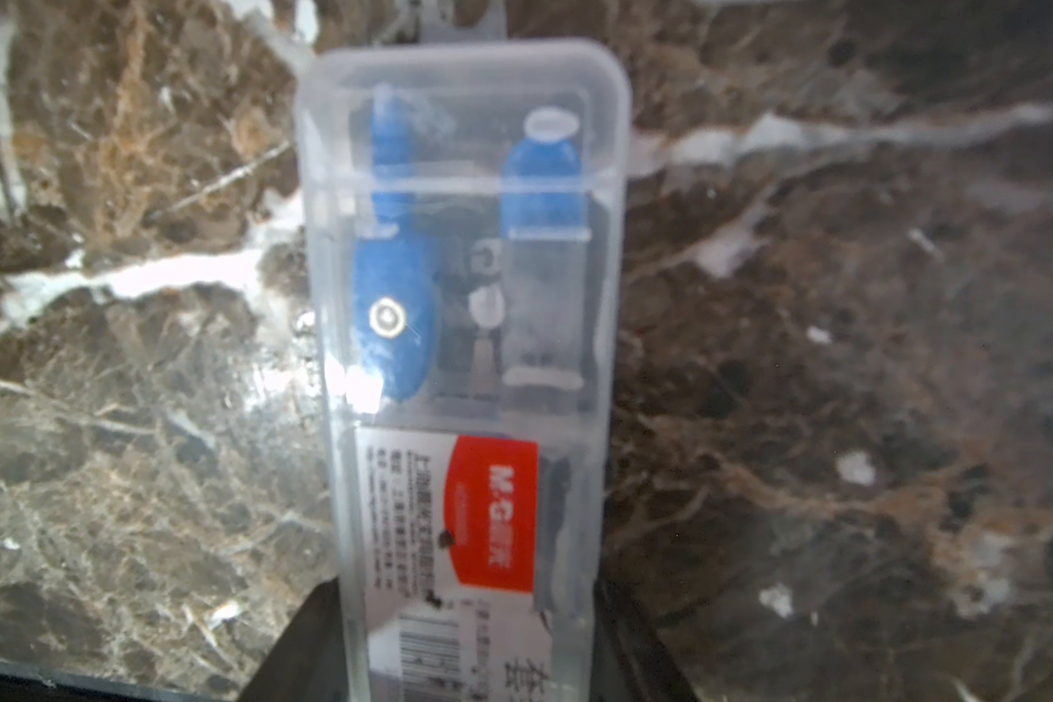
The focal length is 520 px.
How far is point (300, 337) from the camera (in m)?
0.093
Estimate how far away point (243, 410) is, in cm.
10.0
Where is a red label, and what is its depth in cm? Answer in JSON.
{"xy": [493, 468], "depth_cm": 7.1}
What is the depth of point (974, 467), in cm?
7.8
